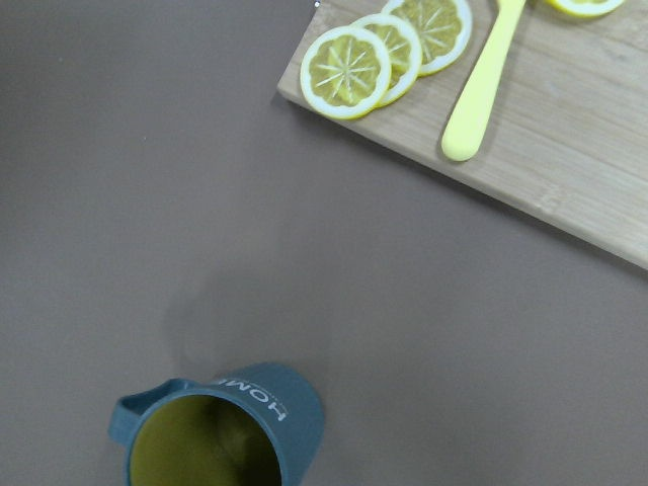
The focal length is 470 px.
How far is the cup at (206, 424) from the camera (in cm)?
26.7
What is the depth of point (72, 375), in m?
0.342
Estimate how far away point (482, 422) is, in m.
0.283
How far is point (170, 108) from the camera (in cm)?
34.2
